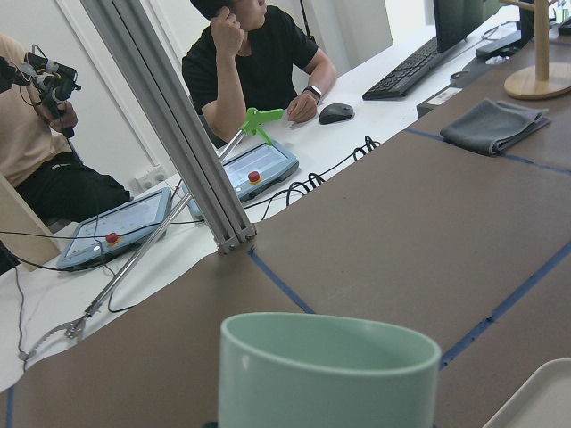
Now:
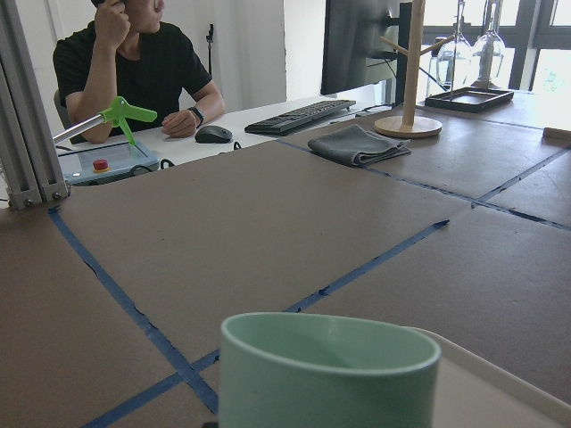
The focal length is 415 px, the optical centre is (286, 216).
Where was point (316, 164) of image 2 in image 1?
[452, 157]
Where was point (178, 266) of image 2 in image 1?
[364, 299]
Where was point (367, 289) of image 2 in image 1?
[529, 313]
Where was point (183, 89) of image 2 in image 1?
[293, 65]
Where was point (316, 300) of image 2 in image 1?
[485, 327]
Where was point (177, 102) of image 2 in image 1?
[291, 80]
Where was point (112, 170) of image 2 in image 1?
[264, 179]
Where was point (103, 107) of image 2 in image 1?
[238, 115]
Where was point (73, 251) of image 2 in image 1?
[281, 290]
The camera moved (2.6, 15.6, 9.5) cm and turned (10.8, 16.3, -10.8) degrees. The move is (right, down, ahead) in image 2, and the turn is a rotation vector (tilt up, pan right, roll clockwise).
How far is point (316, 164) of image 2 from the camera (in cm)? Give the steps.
Same point in image 1: (452, 157)
Lens distortion: small
Without the rotation = (452, 157) rotated by (-10.8, -16.3, 10.8) degrees = (326, 256)
Disparity in y = 256 - 164 = 92 px
Pixels from centre = 256 - 216 = 40 px
Depth = (focal length * move down - pixels from centre * move ahead) / disparity = (415 * 15.6 - 40 * 9.5) / 92 = (6474 - 380) / 92 = 6094 / 92 = 66.2 cm
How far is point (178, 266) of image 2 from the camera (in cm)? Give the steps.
Same point in image 1: (364, 299)
Lens distortion: small
Without the rotation = (364, 299) rotated by (-10.8, -16.3, 10.8) degrees = (221, 386)
Disparity in y = 386 - 266 = 120 px
Pixels from centre = 386 - 216 = 170 px
Depth = (focal length * move down - pixels from centre * move ahead) / disparity = (415 * 15.6 - 170 * 9.5) / 120 = (6474 - 1615) / 120 = 4859 / 120 = 40.5 cm
